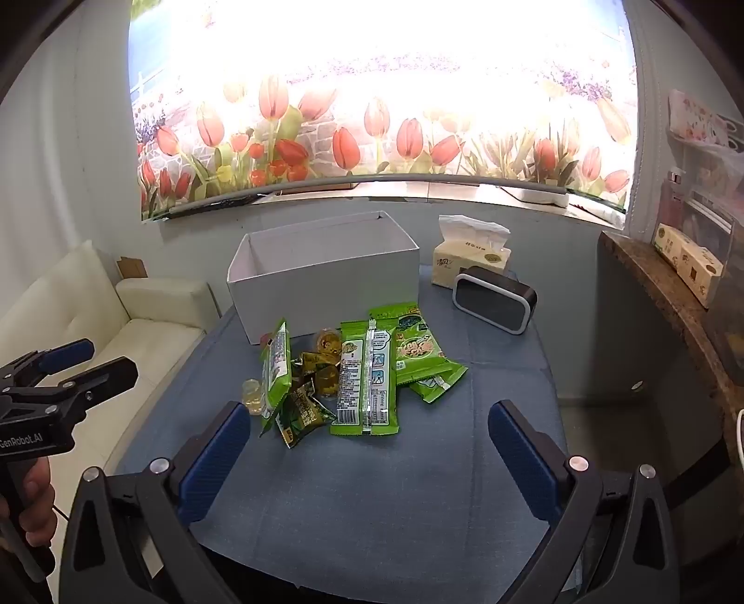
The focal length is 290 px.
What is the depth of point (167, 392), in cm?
36.3
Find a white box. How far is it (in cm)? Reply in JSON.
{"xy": [319, 273], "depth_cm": 39.4}
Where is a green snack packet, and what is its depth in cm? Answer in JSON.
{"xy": [365, 410], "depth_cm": 30.9}
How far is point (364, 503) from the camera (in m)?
0.245
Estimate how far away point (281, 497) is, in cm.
25.0
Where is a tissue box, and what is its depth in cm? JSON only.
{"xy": [453, 256], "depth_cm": 48.4}
